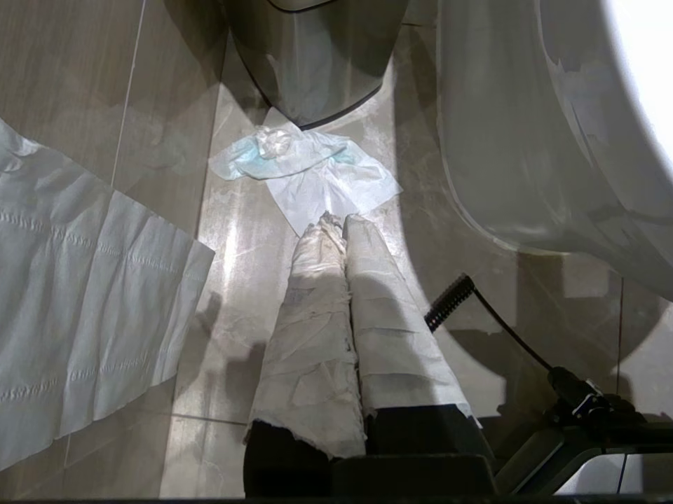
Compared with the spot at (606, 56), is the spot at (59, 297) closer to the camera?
Yes.
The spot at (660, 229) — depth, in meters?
0.301 m.
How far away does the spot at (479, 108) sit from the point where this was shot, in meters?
0.576 m.
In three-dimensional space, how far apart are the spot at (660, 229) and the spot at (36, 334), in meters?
0.353 m.
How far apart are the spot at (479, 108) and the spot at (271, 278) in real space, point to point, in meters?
0.364 m.
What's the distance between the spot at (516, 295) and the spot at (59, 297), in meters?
0.650 m.
